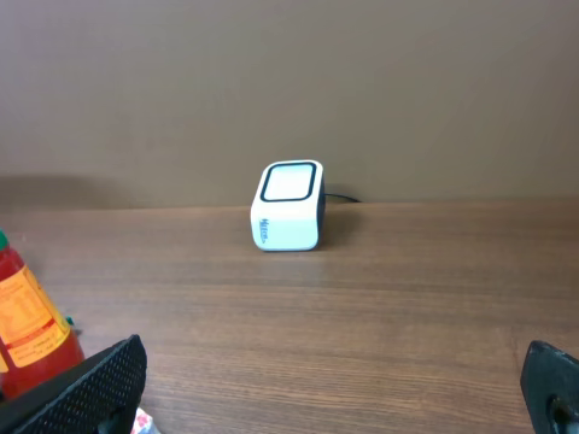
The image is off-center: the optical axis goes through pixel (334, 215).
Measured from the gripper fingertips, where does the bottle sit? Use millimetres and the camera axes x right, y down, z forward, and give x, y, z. [-241, 56, 205]
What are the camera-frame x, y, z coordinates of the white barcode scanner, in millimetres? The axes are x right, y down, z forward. [-60, -13, 510]
